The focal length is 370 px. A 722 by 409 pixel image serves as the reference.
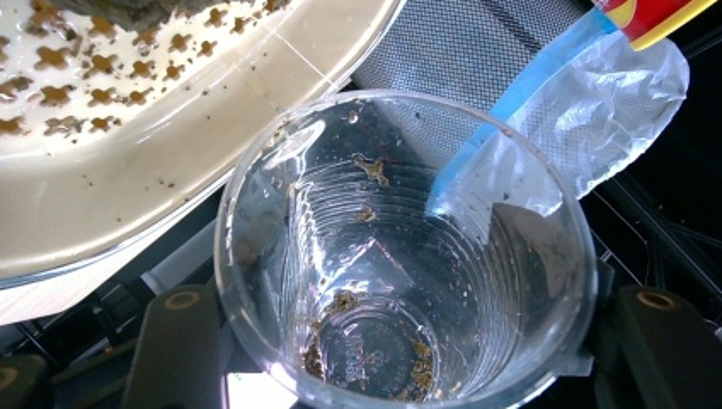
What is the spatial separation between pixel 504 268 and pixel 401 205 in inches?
1.67

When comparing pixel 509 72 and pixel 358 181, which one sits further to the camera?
pixel 509 72

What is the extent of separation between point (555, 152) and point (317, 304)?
236mm

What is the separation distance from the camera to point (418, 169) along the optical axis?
12.1 cm

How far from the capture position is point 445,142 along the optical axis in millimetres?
111

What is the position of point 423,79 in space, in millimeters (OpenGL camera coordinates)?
(55, 110, -326)

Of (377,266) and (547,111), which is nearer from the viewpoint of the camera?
(377,266)

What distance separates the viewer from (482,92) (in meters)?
0.301

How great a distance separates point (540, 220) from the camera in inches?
3.58

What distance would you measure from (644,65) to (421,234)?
253mm

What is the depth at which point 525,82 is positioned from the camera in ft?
0.861

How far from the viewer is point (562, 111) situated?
0.898 feet

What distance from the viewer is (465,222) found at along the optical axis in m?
0.119

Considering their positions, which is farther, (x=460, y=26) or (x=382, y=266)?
(x=460, y=26)

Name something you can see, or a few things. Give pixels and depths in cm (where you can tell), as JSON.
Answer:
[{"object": "cup", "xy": [401, 256], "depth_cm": 14.1}, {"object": "bowl", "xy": [128, 128]}]

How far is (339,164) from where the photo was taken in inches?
4.54

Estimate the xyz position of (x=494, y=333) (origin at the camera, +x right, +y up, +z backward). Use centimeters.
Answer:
(3.8, -3.6, -10.4)
